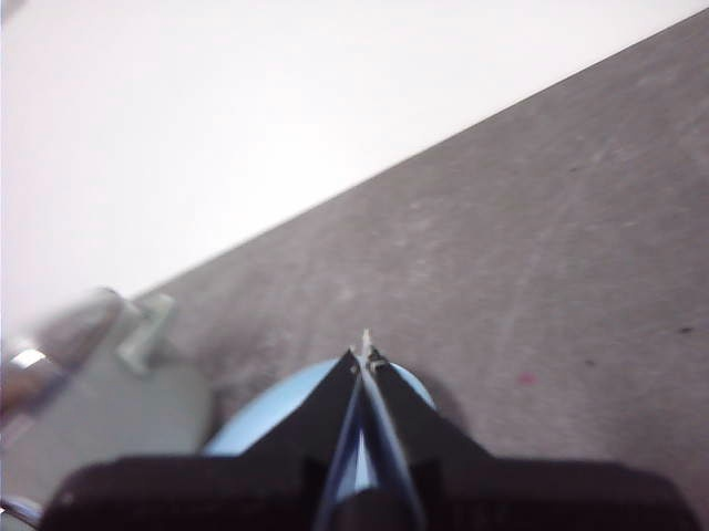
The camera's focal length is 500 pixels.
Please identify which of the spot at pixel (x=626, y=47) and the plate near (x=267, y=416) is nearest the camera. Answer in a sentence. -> The plate near (x=267, y=416) is nearer.
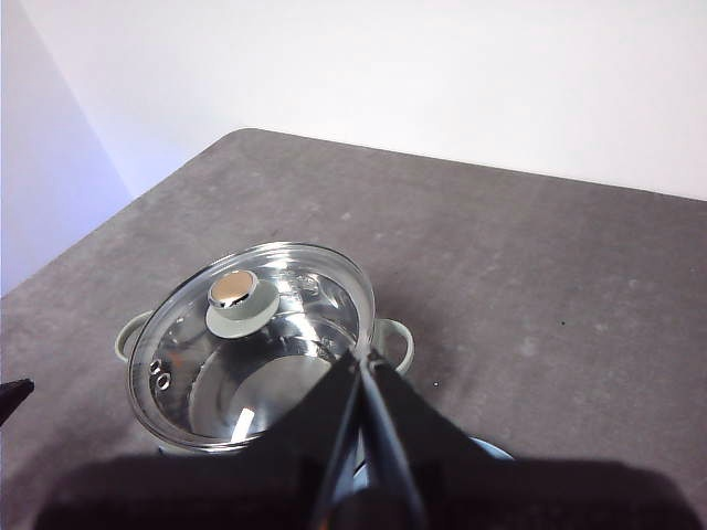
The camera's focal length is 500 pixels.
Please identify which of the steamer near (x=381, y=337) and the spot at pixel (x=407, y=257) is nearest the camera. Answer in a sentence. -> The steamer near (x=381, y=337) is nearer.
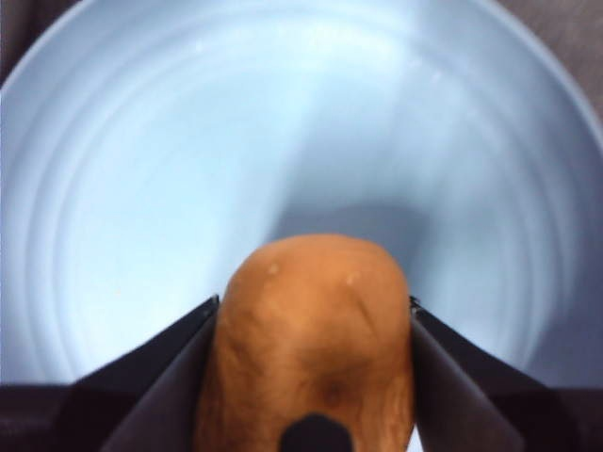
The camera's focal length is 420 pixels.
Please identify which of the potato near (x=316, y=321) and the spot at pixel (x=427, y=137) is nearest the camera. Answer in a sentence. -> The potato near (x=316, y=321) is nearer.
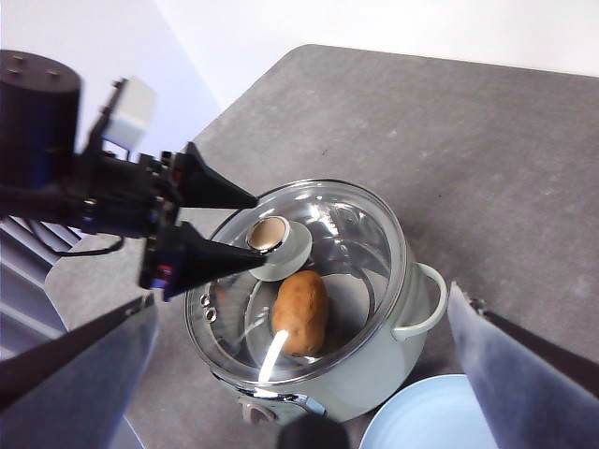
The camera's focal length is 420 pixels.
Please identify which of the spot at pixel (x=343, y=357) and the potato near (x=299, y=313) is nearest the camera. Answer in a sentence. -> The spot at pixel (x=343, y=357) is nearer.
